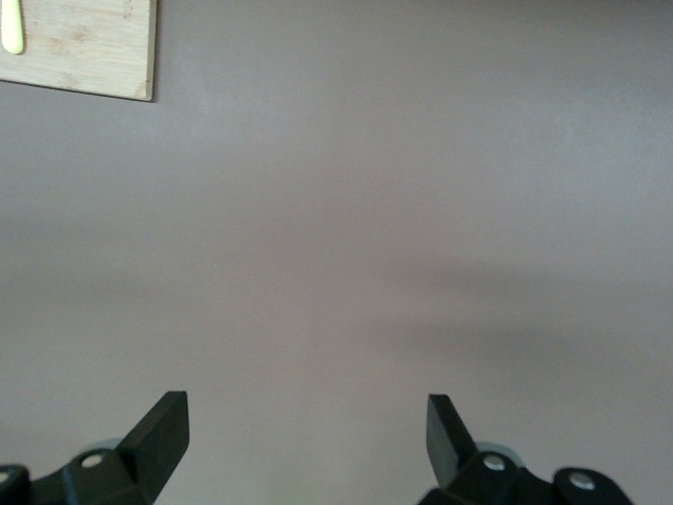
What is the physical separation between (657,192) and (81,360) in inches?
32.75

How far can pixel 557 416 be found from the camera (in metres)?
0.594

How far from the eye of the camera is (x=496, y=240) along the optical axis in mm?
542

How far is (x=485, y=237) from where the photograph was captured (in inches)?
21.34

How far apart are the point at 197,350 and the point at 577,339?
1.779 feet

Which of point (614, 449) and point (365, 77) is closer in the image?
point (365, 77)

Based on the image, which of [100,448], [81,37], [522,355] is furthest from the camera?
[522,355]

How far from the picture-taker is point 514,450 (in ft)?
1.993

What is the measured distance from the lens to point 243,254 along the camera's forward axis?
21.87 inches

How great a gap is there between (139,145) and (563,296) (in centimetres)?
60.4

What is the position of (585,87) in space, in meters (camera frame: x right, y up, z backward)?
(0.305, 0.206, -0.500)

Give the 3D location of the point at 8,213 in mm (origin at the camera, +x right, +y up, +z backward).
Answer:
(-451, 56, -551)

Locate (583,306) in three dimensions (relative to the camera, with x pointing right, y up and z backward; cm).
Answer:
(33.7, -7.3, -55.8)

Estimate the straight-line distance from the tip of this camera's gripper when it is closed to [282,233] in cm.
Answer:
40.0

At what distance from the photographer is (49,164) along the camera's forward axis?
53.6 centimetres

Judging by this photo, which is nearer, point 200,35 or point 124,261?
point 200,35

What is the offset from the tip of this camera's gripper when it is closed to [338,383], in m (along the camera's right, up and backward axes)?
(0.009, -0.128, -0.428)

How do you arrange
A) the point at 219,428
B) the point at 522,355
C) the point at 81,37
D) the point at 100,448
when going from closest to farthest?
the point at 100,448, the point at 81,37, the point at 522,355, the point at 219,428

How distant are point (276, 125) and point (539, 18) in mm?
345

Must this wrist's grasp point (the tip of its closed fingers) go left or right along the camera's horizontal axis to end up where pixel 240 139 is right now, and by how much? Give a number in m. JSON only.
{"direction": "left", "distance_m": 0.117}

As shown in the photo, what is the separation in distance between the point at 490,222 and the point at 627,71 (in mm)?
242

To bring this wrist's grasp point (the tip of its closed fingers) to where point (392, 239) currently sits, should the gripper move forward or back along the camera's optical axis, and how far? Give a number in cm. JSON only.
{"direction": "forward", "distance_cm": 38.2}

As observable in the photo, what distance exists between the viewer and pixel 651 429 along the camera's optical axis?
594 mm

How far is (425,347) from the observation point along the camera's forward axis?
1.893 feet

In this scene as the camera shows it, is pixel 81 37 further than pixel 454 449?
Yes

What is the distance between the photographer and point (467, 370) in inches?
22.93

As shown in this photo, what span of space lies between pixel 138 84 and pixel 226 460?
54.8cm
